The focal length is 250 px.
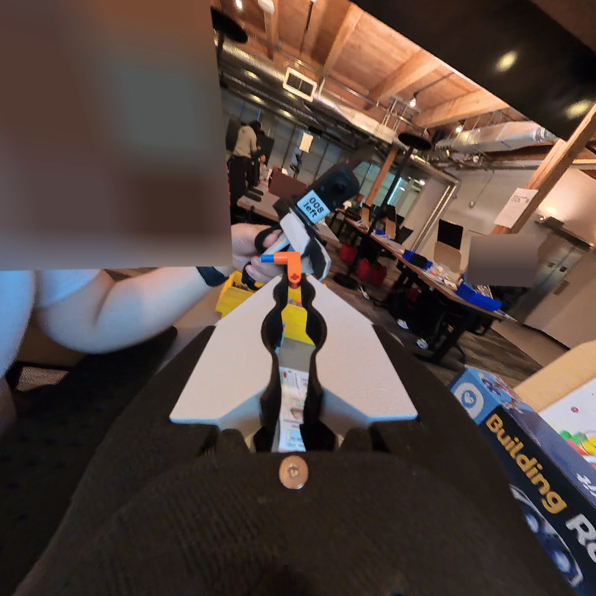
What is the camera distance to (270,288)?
118mm

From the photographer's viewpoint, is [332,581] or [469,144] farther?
[469,144]

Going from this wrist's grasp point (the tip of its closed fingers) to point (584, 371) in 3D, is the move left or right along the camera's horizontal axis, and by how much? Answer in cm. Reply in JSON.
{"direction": "right", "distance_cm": 38.5}

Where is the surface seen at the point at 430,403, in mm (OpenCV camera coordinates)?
(36, 28, 67)

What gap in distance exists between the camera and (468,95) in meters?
4.49

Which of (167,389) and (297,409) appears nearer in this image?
(167,389)

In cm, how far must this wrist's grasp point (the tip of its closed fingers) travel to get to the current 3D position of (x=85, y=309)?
34.7

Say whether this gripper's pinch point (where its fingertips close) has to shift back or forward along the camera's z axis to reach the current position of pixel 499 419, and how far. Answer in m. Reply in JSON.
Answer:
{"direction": "forward", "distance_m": 0.132}

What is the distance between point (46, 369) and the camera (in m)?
0.47

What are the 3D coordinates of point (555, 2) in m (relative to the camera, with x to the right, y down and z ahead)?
(2.133, -2.447, 2.069)

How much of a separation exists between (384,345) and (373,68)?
22.494ft

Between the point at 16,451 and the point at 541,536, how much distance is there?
50.7cm

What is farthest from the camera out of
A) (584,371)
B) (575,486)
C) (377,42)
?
(377,42)

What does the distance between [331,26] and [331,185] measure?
604.3 cm

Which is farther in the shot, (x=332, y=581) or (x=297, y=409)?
(x=297, y=409)

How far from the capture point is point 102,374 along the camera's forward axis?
1.171ft

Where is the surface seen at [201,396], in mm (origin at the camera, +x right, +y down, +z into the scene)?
(-27, 27, 69)

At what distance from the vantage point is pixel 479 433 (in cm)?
6.1

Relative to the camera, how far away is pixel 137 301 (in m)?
0.36

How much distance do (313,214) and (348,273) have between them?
131.89 inches

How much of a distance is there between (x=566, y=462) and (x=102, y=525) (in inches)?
14.31

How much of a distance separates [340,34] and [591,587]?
5.72 meters

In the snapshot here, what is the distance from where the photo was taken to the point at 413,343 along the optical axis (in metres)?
2.77

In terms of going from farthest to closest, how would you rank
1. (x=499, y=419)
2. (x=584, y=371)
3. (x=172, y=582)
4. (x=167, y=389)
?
(x=584, y=371) > (x=499, y=419) > (x=167, y=389) > (x=172, y=582)

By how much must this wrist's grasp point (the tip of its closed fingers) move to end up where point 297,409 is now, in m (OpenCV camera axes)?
(0.000, 0.213, 0.295)

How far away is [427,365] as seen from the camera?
243.4 cm

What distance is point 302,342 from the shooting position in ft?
2.14
